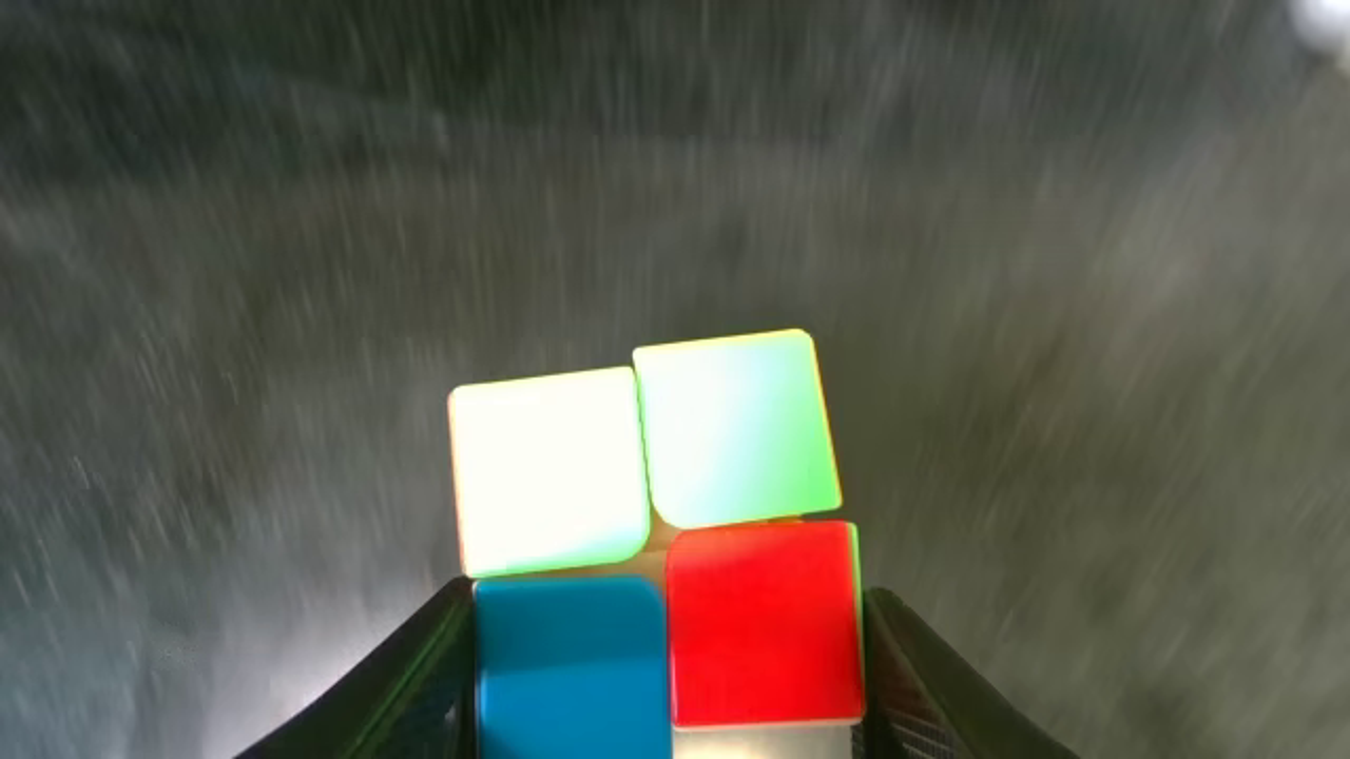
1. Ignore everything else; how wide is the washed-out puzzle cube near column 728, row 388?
Approximately 0.9 inches
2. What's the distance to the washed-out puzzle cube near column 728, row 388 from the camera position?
Approximately 3.6 inches
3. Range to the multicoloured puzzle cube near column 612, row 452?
Approximately 3.5 inches
